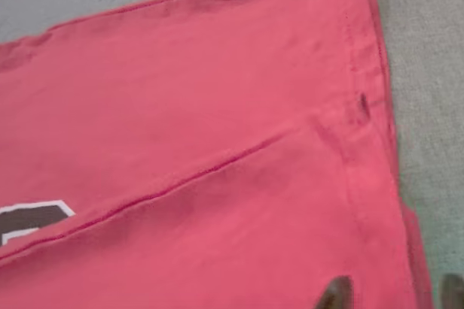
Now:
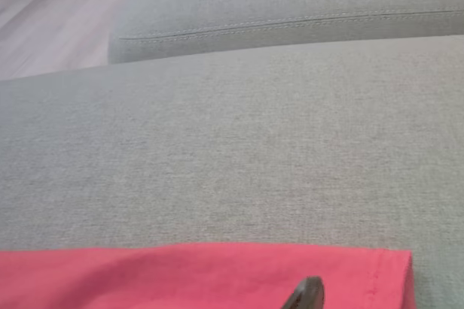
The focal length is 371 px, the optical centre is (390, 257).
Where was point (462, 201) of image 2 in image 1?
[445, 15]
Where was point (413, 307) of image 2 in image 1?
[401, 111]
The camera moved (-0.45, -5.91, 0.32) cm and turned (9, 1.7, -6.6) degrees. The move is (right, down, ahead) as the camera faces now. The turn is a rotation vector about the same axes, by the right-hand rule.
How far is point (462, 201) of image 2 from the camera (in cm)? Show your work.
Match in image 1: (445, 15)
Lens distortion: small
With the camera's turn undone = (445, 15) rotated by (-9, -1.7, 6.6) degrees = (452, 98)
Parallax in y = 98 - 201 = -103 px
Pixels from centre = 98 - 257 = -159 px
Depth = (focal length · move down - pixels from centre · move ahead) / parallax = (371 · (-5.91) - (-159) · 0.32) / (-103) = (-2192.61 - (-50.88)) / (-103) = -2141.73 / (-103) = 20.8 cm
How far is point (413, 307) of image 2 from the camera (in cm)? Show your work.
Match in image 1: (401, 111)
Lens distortion: small
With the camera's turn undone = (401, 111) rotated by (-9, -1.7, 6.6) degrees = (402, 176)
Parallax in y = 176 - 307 = -131 px
Pixels from centre = 176 - 257 = -81 px
Depth = (focal length · move down - pixels from centre · move ahead) / parallax = (371 · (-5.91) - (-81) · 0.32) / (-131) = (-2192.61 - (-25.92)) / (-131) = -2166.69 / (-131) = 16.5 cm
